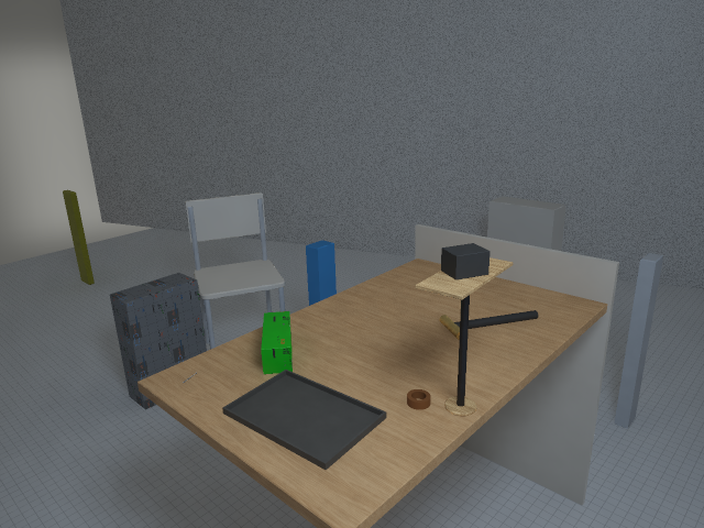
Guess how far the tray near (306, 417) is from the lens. around 1.15 meters
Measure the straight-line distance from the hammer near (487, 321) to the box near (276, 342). around 0.60 meters
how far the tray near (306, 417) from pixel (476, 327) around 0.60 meters
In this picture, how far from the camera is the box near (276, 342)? around 1.33 meters
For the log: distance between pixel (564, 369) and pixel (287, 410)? around 1.07 meters
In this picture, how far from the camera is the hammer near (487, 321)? around 1.53 meters
